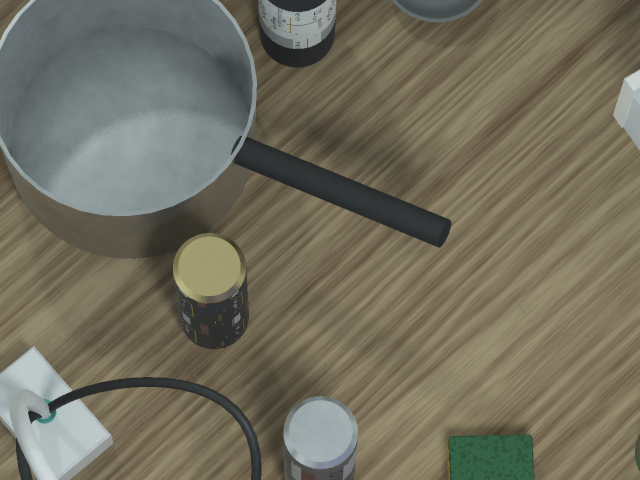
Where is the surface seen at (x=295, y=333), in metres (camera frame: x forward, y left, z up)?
(2.126, 0.019, -0.072)

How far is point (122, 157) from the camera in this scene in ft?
7.100

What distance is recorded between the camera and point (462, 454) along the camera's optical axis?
2062 millimetres

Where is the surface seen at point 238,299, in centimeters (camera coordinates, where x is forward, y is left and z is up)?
(202.3, 5.9, -4.3)

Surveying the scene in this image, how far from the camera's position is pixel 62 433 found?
2.070m

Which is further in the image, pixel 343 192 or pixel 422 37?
pixel 422 37

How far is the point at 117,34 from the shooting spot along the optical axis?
2195mm

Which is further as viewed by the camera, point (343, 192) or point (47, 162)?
point (47, 162)

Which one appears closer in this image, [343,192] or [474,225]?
[343,192]

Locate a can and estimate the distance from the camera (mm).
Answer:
[211, 290], 1996 mm

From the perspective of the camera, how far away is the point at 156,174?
2.160m

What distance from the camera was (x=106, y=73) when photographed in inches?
86.03

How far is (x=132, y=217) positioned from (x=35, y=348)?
0.136 m

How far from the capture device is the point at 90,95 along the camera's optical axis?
2179 millimetres

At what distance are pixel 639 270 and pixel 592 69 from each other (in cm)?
16.9

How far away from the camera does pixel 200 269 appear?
2.001 meters

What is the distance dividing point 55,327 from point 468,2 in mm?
416

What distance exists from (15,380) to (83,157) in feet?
0.634
